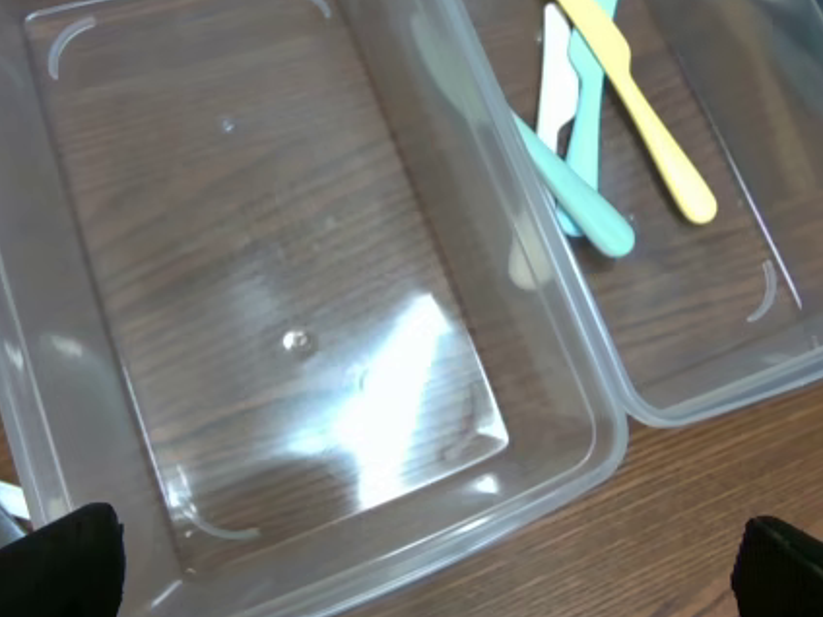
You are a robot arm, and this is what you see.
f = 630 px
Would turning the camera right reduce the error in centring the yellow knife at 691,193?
yes

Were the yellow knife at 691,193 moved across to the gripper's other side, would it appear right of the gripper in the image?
no

